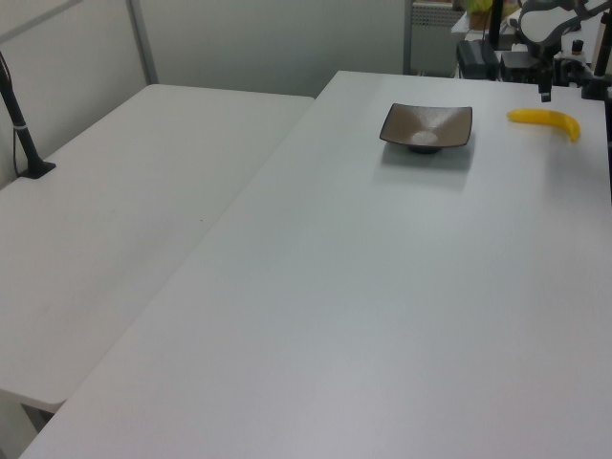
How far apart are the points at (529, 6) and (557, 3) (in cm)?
7.1
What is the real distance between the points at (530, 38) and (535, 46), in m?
0.156
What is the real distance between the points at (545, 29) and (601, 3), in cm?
12.6
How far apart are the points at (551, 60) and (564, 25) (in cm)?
26.1
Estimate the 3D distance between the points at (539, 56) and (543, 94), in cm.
9.6
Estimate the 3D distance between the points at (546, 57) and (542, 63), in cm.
1.7
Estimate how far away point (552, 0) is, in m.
1.135
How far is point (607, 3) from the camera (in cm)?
104.0
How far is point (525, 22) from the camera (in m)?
1.186
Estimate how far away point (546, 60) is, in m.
1.358
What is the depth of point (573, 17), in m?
1.105
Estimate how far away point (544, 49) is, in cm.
133.8
